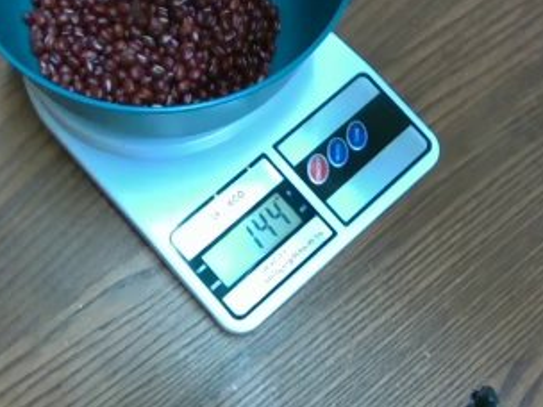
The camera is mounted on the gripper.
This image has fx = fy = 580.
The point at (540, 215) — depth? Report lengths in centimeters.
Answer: Roughly 33.3 cm from the viewpoint.
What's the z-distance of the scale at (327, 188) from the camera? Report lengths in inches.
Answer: Depth: 11.9 in.
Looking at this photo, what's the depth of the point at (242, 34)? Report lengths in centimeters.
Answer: I'd say 29.1 cm.
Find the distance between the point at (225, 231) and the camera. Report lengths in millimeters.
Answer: The camera is 286 mm from the point at (225, 231).
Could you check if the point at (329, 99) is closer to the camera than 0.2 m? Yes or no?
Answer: no
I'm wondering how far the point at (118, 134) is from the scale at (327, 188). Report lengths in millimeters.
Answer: roughly 112 mm
